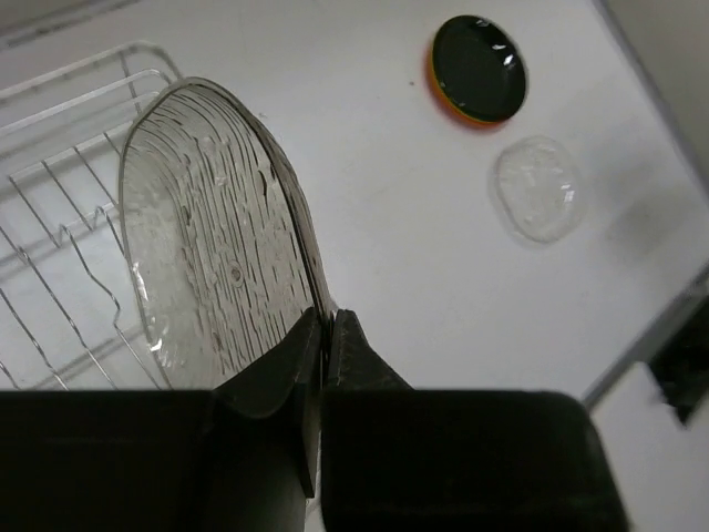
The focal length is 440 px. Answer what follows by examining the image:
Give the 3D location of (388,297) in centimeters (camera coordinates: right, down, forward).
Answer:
(5.0, 3.2, 51.5)

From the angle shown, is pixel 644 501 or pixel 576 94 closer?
pixel 644 501

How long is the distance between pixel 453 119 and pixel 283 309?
488 millimetres

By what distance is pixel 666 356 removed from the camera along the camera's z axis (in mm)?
625

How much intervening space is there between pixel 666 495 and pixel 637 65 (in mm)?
654

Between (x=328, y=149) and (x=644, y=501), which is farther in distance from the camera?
(x=644, y=501)

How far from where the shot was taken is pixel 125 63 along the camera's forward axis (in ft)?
1.504

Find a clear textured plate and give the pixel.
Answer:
(211, 244)

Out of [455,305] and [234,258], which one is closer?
[234,258]

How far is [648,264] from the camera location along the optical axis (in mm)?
649

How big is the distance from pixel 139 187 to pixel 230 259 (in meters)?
0.060

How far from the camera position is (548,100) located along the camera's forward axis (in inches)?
24.95

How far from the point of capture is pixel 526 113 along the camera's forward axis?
0.617 metres

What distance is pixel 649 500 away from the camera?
0.583 metres

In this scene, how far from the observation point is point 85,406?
1.31 inches

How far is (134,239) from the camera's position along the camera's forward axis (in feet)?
0.719

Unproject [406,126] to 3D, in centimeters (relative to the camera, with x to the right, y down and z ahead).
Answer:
(7.6, -18.3, 55.4)

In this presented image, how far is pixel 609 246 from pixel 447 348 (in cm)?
31.1
